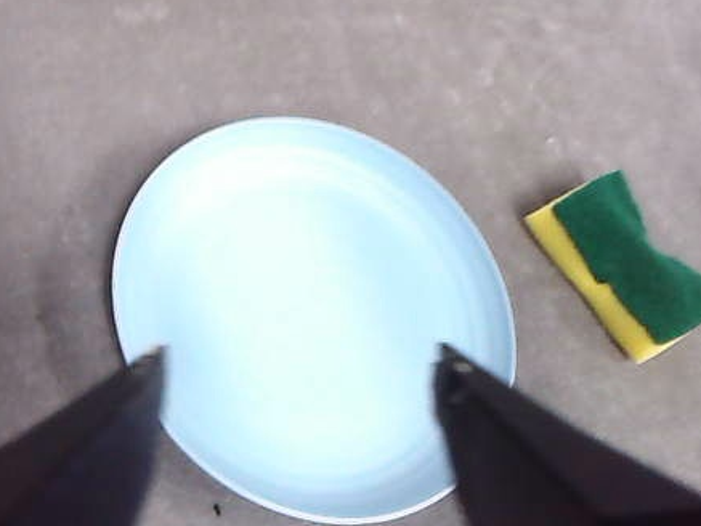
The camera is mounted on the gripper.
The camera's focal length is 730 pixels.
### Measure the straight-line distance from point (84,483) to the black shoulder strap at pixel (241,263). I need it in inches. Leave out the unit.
not visible

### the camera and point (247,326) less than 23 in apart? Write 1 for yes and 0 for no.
1

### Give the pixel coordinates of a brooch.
not in this picture

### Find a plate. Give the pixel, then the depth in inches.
(313,315), 14.0 in

